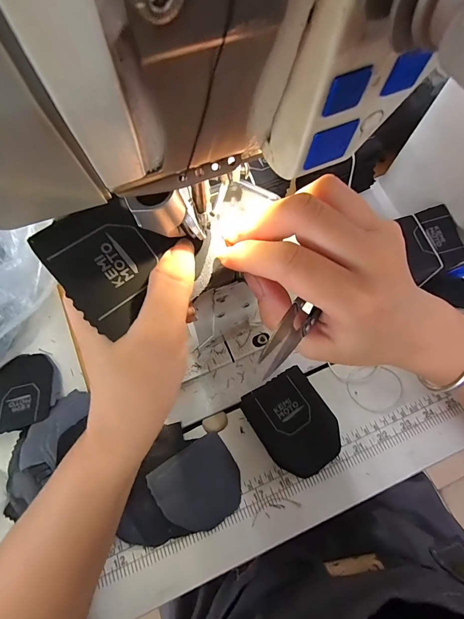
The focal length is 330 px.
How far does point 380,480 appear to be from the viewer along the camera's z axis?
29.3cm

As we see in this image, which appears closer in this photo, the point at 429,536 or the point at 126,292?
the point at 126,292

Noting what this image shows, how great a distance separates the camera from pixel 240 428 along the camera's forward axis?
31.9 centimetres

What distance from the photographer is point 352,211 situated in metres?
0.15

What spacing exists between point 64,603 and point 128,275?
0.20 m

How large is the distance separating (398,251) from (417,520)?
0.40 m

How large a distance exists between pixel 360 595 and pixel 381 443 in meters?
0.12

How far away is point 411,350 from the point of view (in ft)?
0.60

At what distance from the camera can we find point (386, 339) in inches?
6.51

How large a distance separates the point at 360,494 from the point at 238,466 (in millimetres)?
108

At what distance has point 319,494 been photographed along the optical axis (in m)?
0.29

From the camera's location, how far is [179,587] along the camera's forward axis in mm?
268

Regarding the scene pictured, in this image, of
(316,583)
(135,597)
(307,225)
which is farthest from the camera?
(316,583)

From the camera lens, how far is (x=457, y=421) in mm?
308

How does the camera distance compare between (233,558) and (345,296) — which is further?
(233,558)

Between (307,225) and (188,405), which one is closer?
(307,225)

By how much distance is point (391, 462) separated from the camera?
29.9 cm

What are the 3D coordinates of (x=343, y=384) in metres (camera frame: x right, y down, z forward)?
(0.111, 0.075, 0.331)

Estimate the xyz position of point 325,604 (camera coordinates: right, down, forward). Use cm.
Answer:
(6.8, 21.4, 24.1)

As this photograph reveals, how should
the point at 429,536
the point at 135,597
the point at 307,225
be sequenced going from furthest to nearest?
1. the point at 429,536
2. the point at 135,597
3. the point at 307,225

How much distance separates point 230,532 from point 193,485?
49 millimetres

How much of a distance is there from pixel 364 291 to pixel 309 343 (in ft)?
0.15

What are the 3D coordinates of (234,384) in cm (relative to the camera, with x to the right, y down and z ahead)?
(0.2, 7.5, 33.3)
